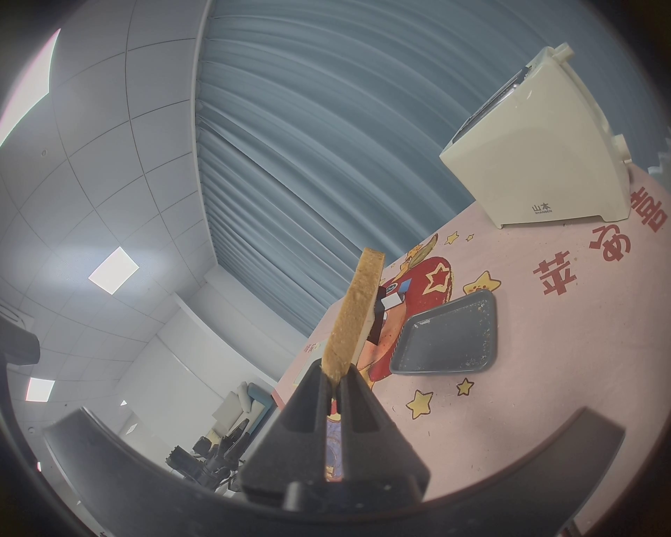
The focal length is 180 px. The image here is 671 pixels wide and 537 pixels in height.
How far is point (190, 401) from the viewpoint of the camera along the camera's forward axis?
98.19 inches

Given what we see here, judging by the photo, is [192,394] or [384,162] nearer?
[384,162]

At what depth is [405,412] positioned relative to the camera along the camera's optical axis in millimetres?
176

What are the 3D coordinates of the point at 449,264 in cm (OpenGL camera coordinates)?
(22.4, 0.8, -32.2)

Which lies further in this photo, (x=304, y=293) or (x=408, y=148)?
(x=304, y=293)

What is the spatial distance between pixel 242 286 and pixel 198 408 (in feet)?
9.156

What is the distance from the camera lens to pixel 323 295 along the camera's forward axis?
2.119 m

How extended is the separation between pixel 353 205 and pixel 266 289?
2460mm

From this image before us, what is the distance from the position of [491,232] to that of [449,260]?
9.9 centimetres

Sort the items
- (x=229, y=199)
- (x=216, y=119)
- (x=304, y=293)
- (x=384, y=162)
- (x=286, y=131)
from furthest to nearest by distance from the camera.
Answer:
1. (x=304, y=293)
2. (x=229, y=199)
3. (x=216, y=119)
4. (x=286, y=131)
5. (x=384, y=162)

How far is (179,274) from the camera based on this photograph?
2.658 meters

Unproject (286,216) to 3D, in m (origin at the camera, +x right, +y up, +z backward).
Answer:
(-0.419, 0.441, -1.496)

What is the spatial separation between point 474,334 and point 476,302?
0.045 m

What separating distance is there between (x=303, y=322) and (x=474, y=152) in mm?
3357

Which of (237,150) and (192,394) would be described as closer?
(237,150)

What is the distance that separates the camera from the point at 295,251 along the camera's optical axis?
5.917 ft

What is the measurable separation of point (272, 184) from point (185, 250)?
2.294m

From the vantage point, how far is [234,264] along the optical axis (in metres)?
3.152

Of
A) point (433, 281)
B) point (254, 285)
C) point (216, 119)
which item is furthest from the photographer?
point (254, 285)

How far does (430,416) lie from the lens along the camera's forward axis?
0.146 metres

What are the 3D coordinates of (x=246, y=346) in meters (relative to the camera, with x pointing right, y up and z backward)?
(-1.841, -1.632, -3.363)

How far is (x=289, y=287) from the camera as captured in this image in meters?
2.487

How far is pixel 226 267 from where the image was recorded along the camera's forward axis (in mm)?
3571
